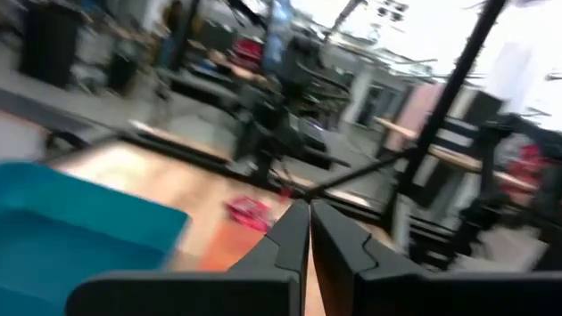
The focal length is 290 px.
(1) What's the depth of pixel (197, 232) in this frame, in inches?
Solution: 19.0 in.
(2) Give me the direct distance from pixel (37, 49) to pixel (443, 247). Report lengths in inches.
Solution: 181.5 in.
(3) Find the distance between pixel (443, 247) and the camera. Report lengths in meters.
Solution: 0.779 m.
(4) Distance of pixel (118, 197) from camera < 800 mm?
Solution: Yes.
